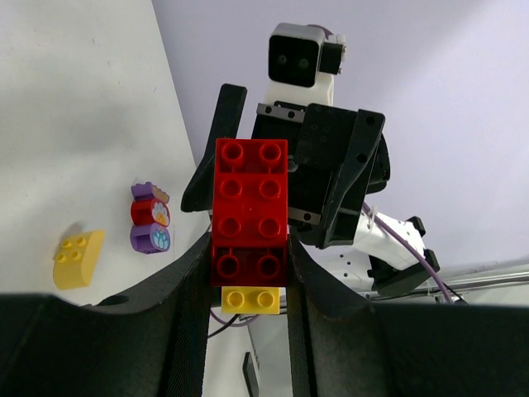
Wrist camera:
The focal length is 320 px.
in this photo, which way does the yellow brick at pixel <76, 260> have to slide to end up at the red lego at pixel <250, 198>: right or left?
right
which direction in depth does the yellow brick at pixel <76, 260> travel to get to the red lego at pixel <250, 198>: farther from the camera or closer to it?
closer
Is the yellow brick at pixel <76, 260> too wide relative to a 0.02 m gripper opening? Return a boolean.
True
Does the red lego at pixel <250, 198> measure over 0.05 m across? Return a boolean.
False
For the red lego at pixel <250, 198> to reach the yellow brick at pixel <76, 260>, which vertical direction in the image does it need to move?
down
